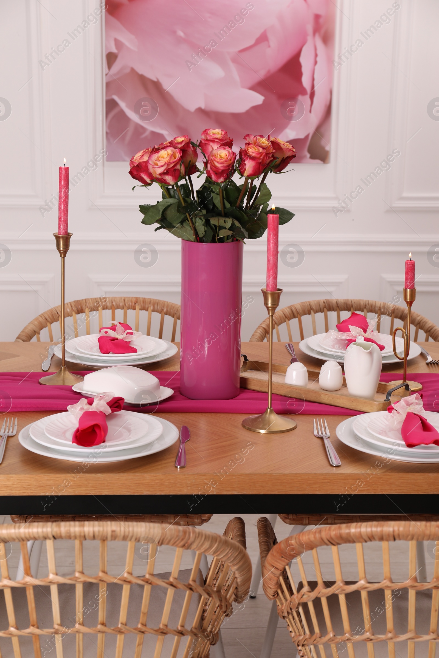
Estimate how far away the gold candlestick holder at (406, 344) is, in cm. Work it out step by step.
Edges: (408, 288), (399, 388)
True span ≈ 22.6 cm
Apparent span = √((408 - 399)² + (388 - 288)²) = 100 px
Focal length ≈ 600 px
Distance from the camera = focal length · true span / apparent span = 600 · 22.6 / 100 = 135.6 cm
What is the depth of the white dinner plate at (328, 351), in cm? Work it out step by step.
Edges: (306, 344), (403, 345)
True span ≈ 26.5 cm
Apparent span = √((403 - 306)² + (345 - 344)²) = 97 px
Distance from the camera = focal length · true span / apparent span = 600 · 26.5 / 97 = 163.9 cm
